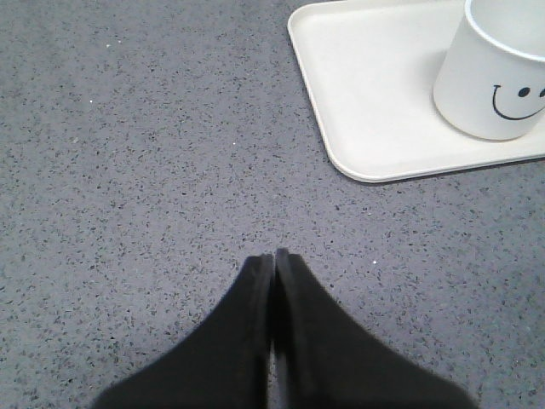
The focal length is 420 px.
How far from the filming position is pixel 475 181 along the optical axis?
0.324 meters

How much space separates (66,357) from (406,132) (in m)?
0.293

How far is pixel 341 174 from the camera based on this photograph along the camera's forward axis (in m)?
0.326

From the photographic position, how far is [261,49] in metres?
0.407

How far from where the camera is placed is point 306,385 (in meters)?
0.062

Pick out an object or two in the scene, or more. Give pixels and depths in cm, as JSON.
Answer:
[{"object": "mug", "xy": [498, 72], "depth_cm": 29.1}, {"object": "plate", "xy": [366, 94], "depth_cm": 37.3}]

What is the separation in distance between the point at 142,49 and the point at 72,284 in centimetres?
23.4

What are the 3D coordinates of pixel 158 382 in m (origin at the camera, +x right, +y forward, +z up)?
(-0.016, 0.061, -0.028)

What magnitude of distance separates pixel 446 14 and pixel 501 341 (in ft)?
1.071

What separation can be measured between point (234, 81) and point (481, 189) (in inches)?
8.90

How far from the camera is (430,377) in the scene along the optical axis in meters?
0.063

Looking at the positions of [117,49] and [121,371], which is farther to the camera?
[117,49]

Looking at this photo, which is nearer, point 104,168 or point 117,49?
point 104,168

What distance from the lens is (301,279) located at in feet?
0.334

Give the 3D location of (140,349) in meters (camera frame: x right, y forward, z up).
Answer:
(-0.080, 0.254, -0.099)

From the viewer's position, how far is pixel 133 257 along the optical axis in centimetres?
28.7

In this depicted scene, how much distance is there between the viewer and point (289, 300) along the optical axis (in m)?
0.092
